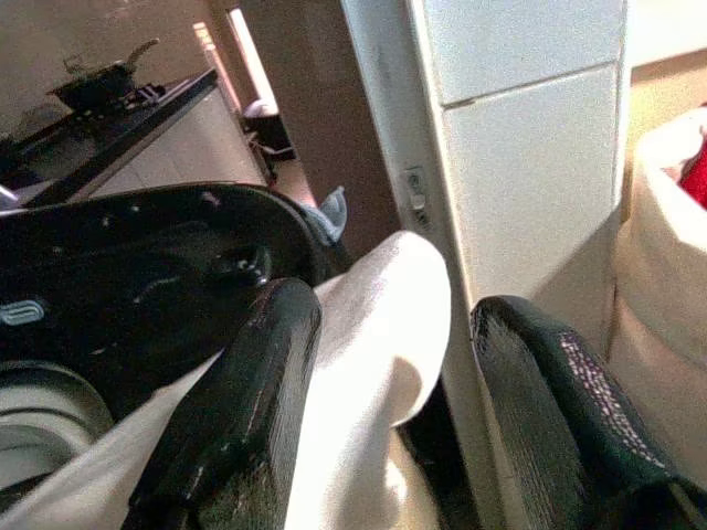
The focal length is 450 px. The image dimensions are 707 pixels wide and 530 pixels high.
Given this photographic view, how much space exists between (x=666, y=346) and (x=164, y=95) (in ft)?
3.970

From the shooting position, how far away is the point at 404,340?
0.131 meters

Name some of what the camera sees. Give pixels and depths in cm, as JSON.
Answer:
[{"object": "white garment", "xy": [365, 363], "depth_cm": 11.5}]

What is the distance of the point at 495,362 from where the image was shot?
0.092 m

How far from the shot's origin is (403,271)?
15.2cm

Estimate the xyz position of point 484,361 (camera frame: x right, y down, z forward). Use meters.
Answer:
(0.028, 0.021, 0.099)

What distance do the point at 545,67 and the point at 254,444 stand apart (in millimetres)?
312

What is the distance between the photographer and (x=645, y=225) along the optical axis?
1.191ft

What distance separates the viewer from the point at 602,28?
0.279 meters

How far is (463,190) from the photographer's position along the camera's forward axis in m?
0.349

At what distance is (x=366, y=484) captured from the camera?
10.5 cm

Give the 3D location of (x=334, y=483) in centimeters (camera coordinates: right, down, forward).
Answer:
(-0.5, 4.7, 9.6)

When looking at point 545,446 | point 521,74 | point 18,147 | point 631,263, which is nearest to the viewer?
point 545,446

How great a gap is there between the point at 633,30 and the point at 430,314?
25.9 cm

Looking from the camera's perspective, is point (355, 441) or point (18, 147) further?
point (18, 147)

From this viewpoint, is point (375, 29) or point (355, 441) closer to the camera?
point (355, 441)

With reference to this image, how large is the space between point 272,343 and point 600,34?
310 millimetres

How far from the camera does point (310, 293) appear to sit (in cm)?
9.7
